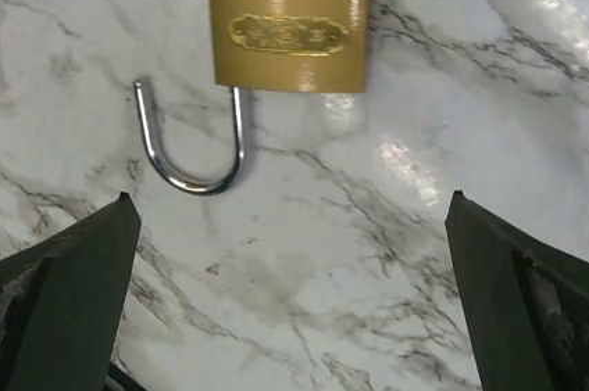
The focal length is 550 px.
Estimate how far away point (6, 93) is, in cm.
27.6
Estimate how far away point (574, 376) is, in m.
0.078
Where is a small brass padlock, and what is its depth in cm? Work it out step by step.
Pixel: (289, 22)
Edge pixels: (210, 1), (367, 1)
Apparent size = 367 − 210 = 157 px
True size ≈ 6.5 cm
Depth = focal length × true size ÷ apparent size = 550 × 6.5 ÷ 157 = 22.8 cm
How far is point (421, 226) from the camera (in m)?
0.266
